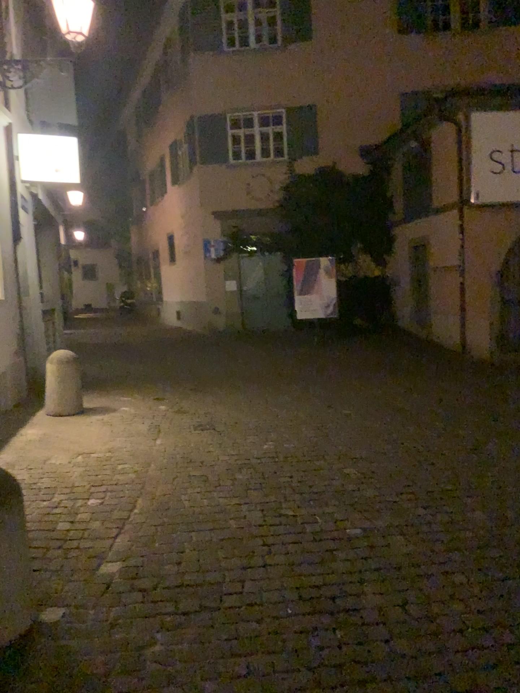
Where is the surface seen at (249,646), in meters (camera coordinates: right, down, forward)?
(-0.04, 1.21, 2.27)

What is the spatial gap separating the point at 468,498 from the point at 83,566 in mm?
2433

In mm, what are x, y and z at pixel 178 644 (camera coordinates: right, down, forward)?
(-318, 1212, 2285)

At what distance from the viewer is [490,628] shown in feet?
7.95

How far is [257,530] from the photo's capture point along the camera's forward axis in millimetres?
3328

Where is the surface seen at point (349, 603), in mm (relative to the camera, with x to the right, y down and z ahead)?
(404, 1183, 2574)

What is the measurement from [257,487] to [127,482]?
0.93 m

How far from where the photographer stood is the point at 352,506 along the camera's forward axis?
368 centimetres

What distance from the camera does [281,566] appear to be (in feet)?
9.57

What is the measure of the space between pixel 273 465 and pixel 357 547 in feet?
4.52

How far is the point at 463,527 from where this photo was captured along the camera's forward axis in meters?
3.37

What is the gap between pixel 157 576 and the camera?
9.22 feet

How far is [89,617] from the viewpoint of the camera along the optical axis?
2.48m

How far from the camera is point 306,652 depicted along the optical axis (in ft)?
7.35

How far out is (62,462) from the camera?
4516mm
